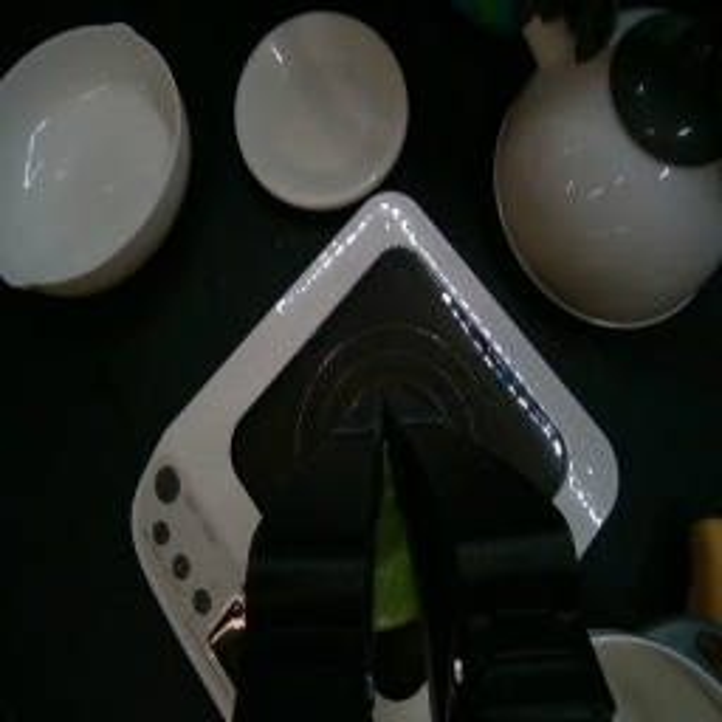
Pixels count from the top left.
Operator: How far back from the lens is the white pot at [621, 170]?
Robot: Somewhere near 18.6 centimeters.
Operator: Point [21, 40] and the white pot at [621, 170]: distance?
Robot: About 34.4 centimeters, straight-line.
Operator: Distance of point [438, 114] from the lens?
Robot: Its depth is about 25.6 centimeters.
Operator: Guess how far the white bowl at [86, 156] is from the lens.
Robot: Depth: 24.5 centimeters.
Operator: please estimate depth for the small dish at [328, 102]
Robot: Roughly 25.1 centimeters.
